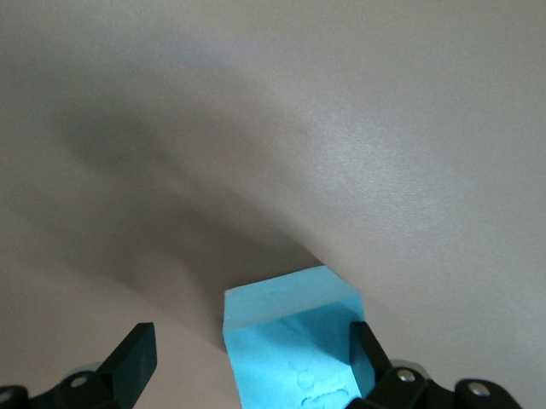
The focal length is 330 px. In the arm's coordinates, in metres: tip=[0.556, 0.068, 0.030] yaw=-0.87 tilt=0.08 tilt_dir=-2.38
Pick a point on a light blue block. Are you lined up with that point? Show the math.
Light blue block: at (287, 323)
Spot straight below the gripper: (253, 325)
Error right in the image ≈ 0.016 m
Error up in the image ≈ 0.011 m
Image right, in the arm's axes = (cos(yaw), sin(yaw)) = (cos(-0.87), sin(-0.87)) = (0.645, -0.764)
Image up, in the arm's axes = (-sin(yaw), cos(yaw)) = (0.764, 0.645)
Move = error right · image right + error up · image up = 0.016 · (0.645, -0.764) + 0.011 · (0.764, 0.645) = (0.019, -0.005) m
Goal = tip + move = (0.556, 0.068) + (0.019, -0.005) = (0.575, 0.063) m
Distance to move = √(0.019² + (-0.005)²) = 0.01965 m
Lined up (within 0.02 m)? 0.01965 < 0.02, so yes
